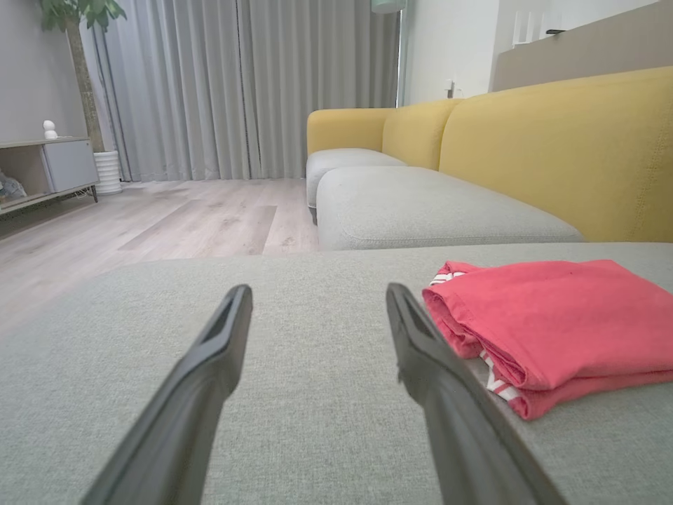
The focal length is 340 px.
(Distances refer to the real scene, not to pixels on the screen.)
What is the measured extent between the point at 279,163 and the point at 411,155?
195.9 cm

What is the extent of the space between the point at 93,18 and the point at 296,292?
3267 mm

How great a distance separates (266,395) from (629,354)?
25.9 cm

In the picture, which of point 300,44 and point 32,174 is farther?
point 300,44

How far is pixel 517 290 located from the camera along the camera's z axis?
0.312 m

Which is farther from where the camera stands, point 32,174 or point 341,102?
point 341,102

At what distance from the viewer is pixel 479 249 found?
0.523 meters

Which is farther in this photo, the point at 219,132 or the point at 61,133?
the point at 219,132

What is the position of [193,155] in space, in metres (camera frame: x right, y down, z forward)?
(-1.510, -1.026, 3.558)

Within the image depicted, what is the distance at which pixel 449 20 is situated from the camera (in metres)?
2.283

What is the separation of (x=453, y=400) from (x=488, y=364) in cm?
21.8

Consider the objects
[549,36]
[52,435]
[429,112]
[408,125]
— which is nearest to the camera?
[52,435]

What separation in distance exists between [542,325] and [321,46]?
3.698 m

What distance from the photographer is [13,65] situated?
84.61 inches

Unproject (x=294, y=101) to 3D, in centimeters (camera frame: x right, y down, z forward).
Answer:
(-42.2, -152.3, 348.4)

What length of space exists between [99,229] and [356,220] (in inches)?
71.02

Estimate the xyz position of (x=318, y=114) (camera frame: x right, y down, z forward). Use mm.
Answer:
(-147, -1118, 2816)

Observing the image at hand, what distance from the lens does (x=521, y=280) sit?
32.4 centimetres

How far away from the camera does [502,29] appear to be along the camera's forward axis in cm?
173.0

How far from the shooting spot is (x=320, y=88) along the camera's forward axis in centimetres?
346.5

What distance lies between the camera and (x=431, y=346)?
0.080 metres

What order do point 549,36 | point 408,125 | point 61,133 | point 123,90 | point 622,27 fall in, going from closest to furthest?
point 622,27 < point 549,36 < point 408,125 < point 61,133 < point 123,90

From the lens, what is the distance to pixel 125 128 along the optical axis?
3405 mm
